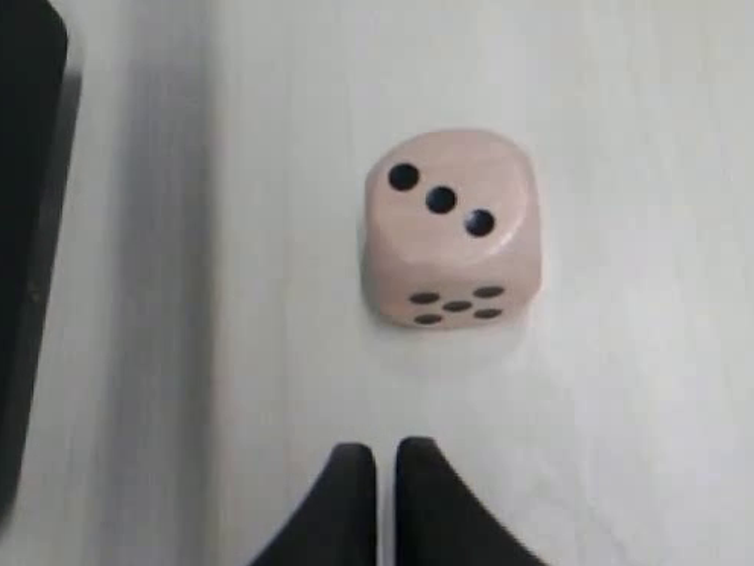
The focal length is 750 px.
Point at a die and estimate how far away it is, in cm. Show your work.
Position in the image: (452, 198)
Endpoints: (453, 130), (453, 327)
Span in pixels = 327 - 130 = 197 px
Physical span ≈ 3.8 cm
Depth = focal length * physical span / span in pixels = 750 * 3.8 / 197 = 14.5 cm
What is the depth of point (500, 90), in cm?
17.1
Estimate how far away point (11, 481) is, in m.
0.159
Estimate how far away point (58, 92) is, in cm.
17.0
